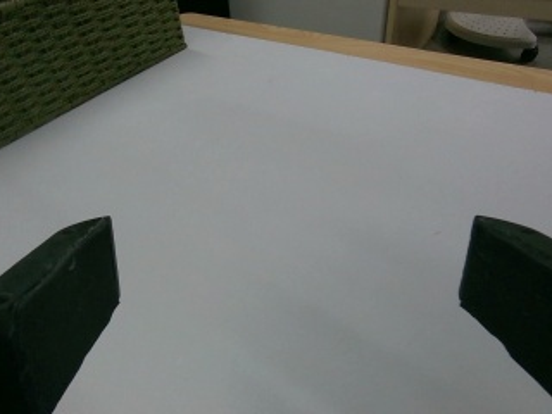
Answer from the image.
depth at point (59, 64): 39.6 cm
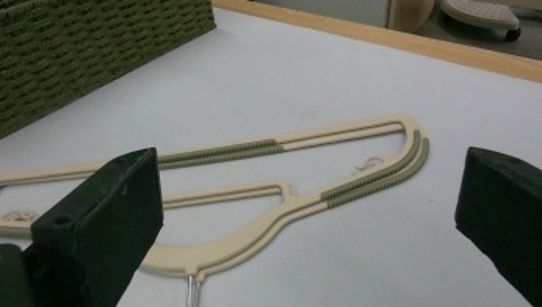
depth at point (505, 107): 33.4 cm
